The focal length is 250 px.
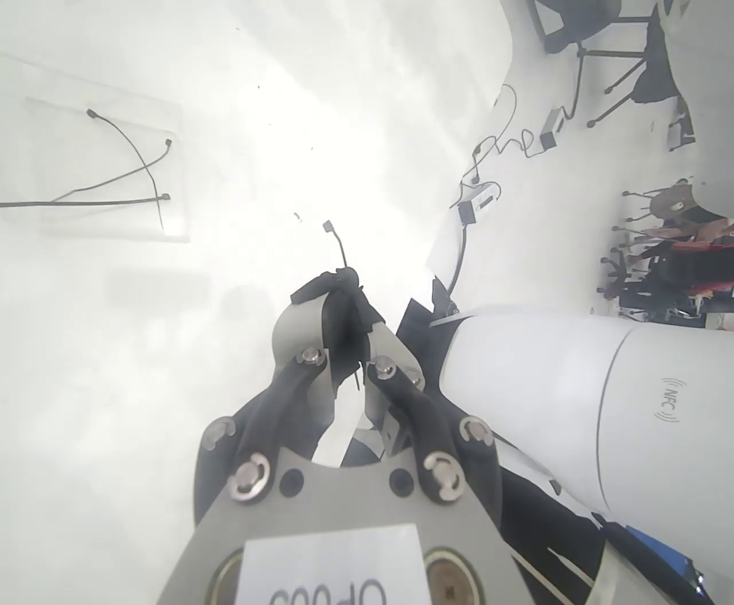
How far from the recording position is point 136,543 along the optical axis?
239mm

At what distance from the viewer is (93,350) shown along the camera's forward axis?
209mm

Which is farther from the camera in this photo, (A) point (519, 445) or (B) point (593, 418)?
(A) point (519, 445)

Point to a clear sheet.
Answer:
(34, 113)

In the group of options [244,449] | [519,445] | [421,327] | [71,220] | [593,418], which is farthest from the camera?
[421,327]

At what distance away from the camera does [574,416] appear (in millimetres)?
264

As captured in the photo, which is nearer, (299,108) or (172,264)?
(172,264)

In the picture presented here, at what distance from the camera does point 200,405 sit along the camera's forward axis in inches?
10.11

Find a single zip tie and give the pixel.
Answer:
(341, 255)

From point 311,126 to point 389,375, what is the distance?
0.981 feet

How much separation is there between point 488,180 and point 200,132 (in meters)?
1.765

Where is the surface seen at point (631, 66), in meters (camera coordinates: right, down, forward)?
(2.422, -2.033, 2.222)

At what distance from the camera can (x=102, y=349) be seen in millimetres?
212

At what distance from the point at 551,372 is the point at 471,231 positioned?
1442 millimetres

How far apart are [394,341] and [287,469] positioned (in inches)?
2.39

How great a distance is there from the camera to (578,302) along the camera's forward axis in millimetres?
2553

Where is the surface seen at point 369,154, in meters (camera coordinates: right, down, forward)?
(0.020, -0.187, 0.327)

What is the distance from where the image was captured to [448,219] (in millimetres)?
1431

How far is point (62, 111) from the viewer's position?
0.187 m
